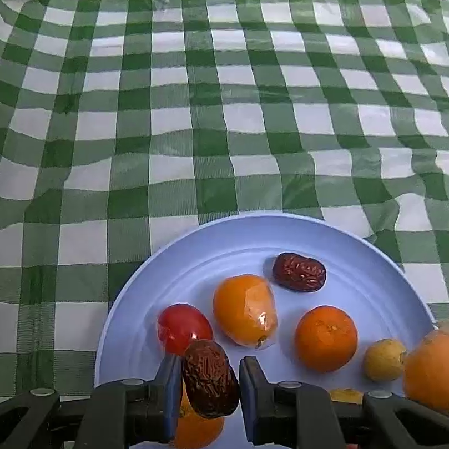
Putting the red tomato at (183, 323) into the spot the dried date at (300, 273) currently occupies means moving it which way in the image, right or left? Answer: right
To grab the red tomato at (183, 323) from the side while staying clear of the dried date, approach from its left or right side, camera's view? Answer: left
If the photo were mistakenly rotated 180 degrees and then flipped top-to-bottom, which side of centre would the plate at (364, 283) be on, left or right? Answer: left
